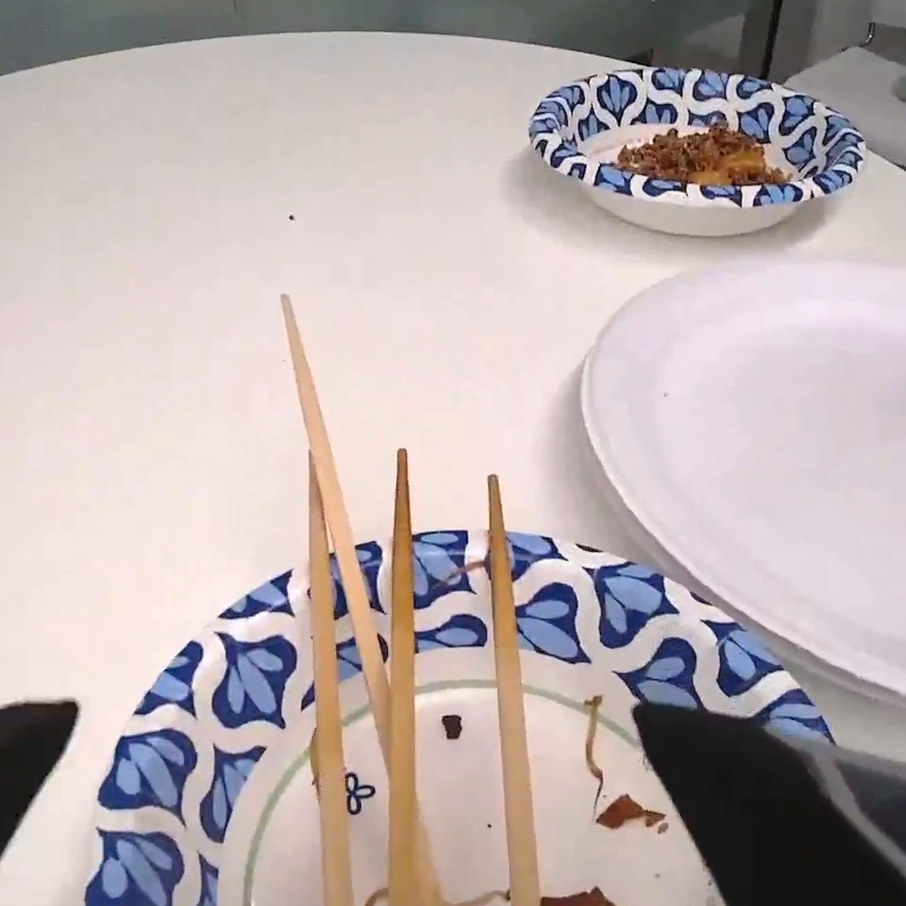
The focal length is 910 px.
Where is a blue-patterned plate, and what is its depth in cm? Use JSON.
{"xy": [617, 109], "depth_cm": 55.0}
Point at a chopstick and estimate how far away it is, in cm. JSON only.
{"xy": [324, 590], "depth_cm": 25.6}
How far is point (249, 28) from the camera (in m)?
0.987
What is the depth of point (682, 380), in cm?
36.9
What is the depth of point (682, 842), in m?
0.242
